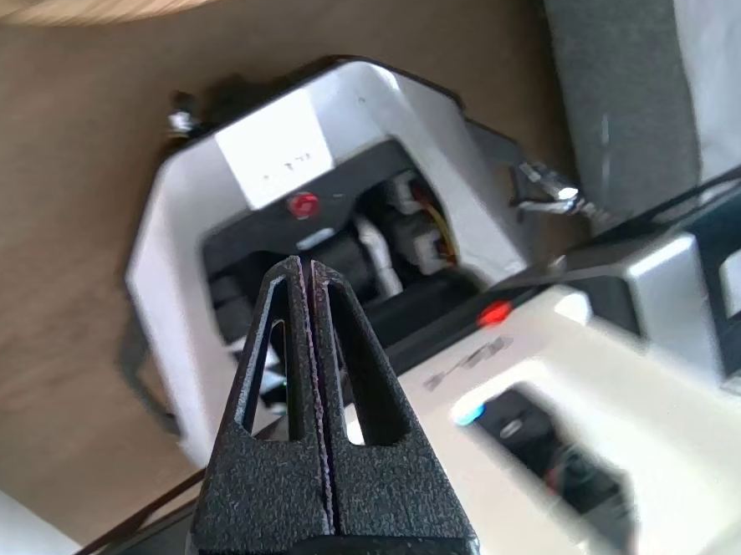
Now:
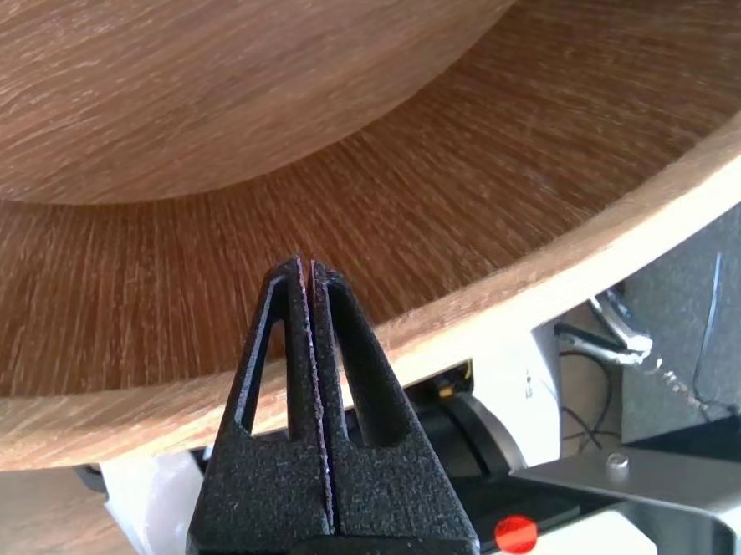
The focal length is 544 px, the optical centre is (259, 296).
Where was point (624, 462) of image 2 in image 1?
[563, 267]
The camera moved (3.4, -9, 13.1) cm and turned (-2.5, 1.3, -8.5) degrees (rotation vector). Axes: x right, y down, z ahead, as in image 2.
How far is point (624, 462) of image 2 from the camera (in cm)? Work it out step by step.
Same point in image 1: (563, 267)
Lens distortion: small
Corrected for the turn = (563, 267) rotated by (2.5, -1.3, 8.5) degrees = (550, 288)
Shift in y = 288 - 462 = -174 px
Pixels from centre = 288 - 296 = -8 px
Depth = (focal length * move down - pixels from centre * move ahead) / shift = (544 * (-9) - (-8) * 13.1) / (-174) = (-4896 - (-104.8)) / (-174) = -4791.2 / (-174) = 27.5 cm
